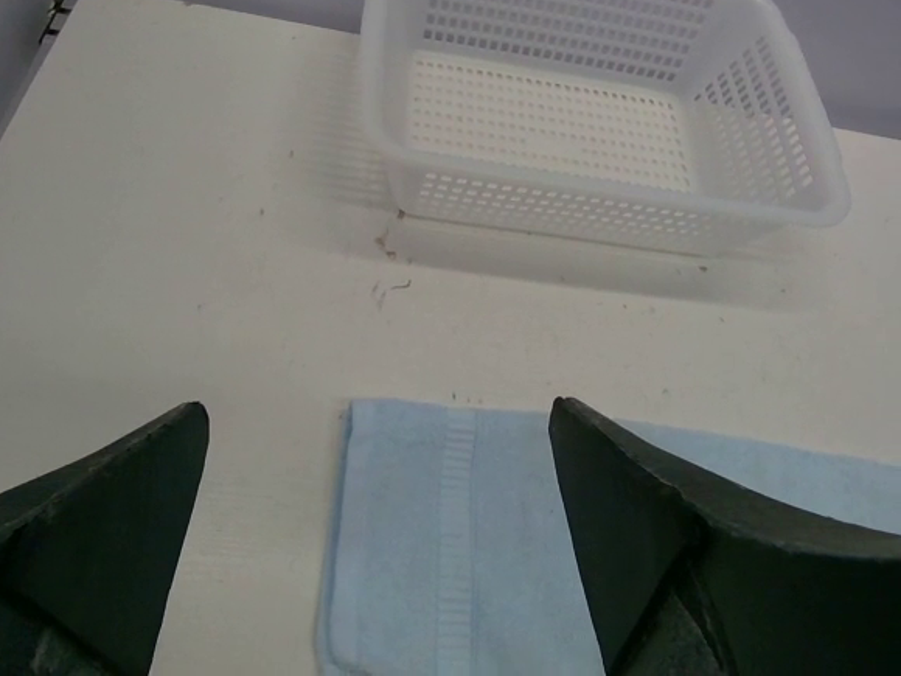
Distance of the blue towel at [454, 578] from the gripper fingertips in inches? Tell me briefly.

I'd put it at 9.7 inches.

